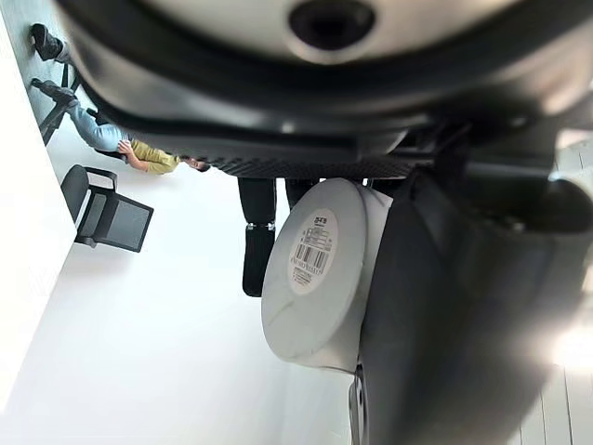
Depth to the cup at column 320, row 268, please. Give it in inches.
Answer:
3 in
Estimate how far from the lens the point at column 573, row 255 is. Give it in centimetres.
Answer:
3 cm
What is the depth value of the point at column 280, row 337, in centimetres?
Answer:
9 cm
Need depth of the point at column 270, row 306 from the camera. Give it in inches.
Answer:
4 in
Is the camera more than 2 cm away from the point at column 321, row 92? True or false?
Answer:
true
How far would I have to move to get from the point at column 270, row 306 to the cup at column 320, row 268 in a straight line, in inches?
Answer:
1 in
